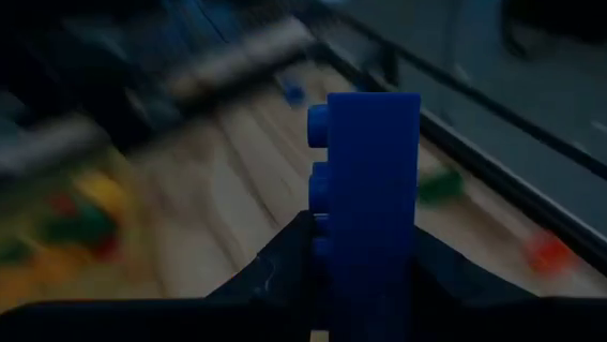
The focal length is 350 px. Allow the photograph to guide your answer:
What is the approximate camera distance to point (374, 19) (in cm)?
243.1

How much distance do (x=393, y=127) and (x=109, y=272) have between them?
431mm

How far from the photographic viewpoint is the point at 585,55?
1.806 meters

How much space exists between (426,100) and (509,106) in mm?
395

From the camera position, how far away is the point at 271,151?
1.710 feet

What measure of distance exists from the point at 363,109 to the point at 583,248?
0.398 m

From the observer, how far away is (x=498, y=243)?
0.374 meters

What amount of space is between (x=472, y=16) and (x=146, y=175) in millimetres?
2430

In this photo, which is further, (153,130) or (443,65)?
(443,65)

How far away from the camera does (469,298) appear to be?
0.188 feet

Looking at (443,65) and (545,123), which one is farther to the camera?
(443,65)

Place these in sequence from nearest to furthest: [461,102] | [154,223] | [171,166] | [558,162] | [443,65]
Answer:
[154,223]
[171,166]
[558,162]
[461,102]
[443,65]

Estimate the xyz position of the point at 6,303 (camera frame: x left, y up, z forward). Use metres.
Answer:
(0.316, -0.142, 0.386)

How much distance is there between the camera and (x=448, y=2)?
7.909ft

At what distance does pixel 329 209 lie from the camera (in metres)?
0.077

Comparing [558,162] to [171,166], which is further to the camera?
[558,162]

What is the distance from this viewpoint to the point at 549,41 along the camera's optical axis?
6.347 feet

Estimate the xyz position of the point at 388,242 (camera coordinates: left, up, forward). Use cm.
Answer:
(-1.9, -1.6, 7.5)

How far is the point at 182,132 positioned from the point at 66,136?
0.701ft

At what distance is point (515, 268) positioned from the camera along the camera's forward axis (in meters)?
0.354

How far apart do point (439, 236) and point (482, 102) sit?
1.574 metres

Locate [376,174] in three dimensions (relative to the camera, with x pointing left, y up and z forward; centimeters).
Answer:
(-1.5, -0.1, 7.2)

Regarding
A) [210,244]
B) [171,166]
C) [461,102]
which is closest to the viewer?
[210,244]
